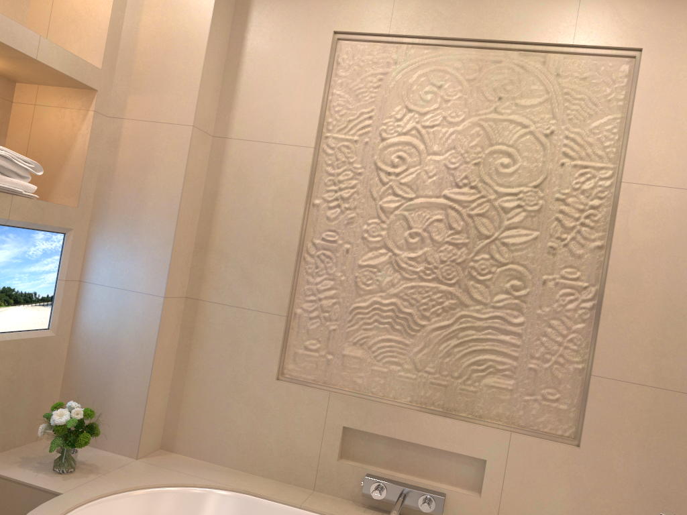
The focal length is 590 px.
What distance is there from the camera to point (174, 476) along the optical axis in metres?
2.07

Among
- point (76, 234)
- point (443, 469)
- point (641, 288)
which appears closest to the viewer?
point (641, 288)

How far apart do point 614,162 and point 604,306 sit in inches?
18.9

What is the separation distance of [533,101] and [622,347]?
877mm

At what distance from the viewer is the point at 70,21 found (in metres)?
2.27

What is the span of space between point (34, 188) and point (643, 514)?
2.26 m

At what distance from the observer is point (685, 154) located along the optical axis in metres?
1.90

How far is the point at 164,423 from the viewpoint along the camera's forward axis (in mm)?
2317

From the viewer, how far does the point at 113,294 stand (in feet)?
7.33

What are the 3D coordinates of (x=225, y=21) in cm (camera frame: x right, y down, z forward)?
(-45, -91, 230)

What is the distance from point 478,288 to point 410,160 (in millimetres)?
521

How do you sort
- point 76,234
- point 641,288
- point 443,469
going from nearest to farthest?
1. point 641,288
2. point 443,469
3. point 76,234

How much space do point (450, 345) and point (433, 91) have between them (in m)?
0.91

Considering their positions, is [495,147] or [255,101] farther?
[255,101]

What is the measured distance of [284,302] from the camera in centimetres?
222

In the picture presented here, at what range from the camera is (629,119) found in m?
1.97

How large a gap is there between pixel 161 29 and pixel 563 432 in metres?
2.04

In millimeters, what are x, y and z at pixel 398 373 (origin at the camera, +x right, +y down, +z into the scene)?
(195, 413, 2125)

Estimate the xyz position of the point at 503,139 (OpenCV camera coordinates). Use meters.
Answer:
(0.56, -0.41, 2.08)

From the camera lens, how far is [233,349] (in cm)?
226

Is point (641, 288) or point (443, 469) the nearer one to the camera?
point (641, 288)

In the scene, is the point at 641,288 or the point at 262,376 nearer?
the point at 641,288

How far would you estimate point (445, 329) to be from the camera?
2.10m
